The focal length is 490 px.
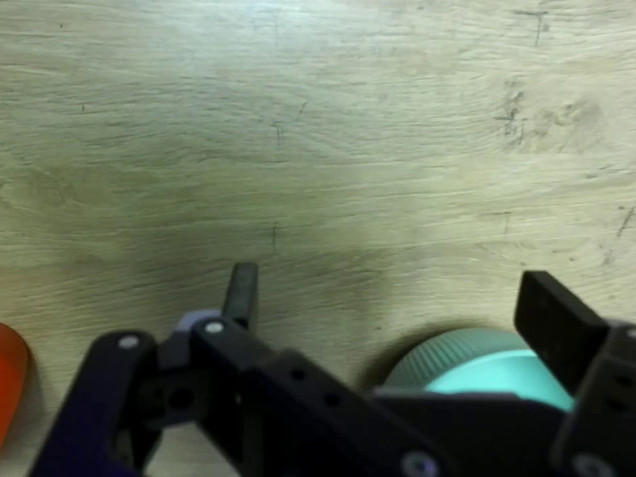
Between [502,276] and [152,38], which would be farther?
[502,276]

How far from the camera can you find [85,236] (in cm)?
27.8

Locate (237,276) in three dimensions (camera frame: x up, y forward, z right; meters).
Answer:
(-0.011, 0.144, -0.024)

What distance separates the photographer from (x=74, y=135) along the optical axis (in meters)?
0.258

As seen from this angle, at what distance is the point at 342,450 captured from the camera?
0.074 meters

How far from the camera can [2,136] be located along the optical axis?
250 millimetres

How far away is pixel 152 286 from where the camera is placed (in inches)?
11.66

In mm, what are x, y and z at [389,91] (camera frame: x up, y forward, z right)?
(85, 283, 41)

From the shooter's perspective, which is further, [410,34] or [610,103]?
[610,103]

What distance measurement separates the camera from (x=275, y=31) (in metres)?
0.260

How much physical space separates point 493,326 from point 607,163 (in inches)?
5.14

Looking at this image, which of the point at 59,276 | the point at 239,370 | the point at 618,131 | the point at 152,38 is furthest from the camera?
the point at 618,131

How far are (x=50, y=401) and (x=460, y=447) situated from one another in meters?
0.312

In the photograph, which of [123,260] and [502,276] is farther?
[502,276]

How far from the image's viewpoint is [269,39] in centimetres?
26.0

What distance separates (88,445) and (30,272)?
24.1 cm

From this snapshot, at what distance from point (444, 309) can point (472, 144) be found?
114 millimetres

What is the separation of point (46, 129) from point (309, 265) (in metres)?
0.170

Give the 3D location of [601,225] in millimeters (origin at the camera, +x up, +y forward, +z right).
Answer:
(9, 344, 191)

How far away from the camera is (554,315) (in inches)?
5.57

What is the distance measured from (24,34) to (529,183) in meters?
0.303

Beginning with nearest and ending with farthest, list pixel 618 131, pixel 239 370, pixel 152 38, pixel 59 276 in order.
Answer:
pixel 239 370
pixel 152 38
pixel 59 276
pixel 618 131

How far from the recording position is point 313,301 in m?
0.322
